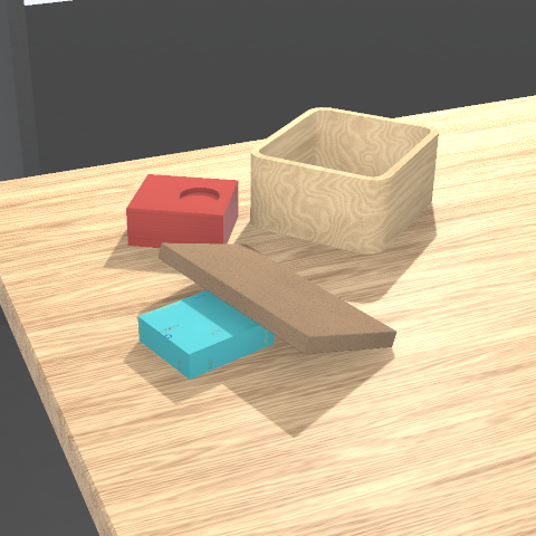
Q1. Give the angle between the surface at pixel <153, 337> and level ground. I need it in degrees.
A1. 90 degrees.

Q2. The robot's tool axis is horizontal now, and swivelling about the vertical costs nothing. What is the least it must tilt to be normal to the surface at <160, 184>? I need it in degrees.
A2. 90 degrees.

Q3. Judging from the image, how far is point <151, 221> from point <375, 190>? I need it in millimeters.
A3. 177 mm.

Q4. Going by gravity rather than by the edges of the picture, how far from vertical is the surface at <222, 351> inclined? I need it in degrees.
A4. 0 degrees.

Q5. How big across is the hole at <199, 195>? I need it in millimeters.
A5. 34 mm.

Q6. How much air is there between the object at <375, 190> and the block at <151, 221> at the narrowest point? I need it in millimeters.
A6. 11 mm.

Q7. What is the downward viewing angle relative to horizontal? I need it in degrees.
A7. 28 degrees.

